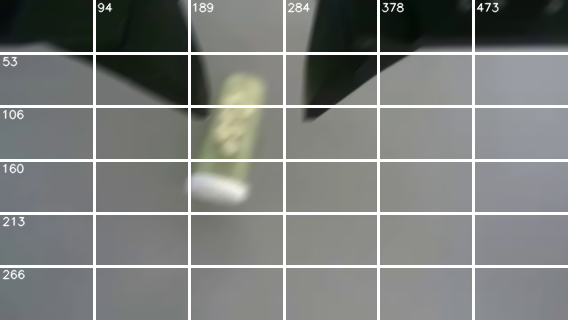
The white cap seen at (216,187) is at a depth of 5.4 inches.
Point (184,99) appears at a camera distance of 3.4 inches.
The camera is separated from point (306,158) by 6.8 inches.
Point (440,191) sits 8.0 inches from the camera.
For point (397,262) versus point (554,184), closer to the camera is point (397,262).
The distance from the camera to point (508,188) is 8.8 inches.
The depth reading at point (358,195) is 7.1 inches.
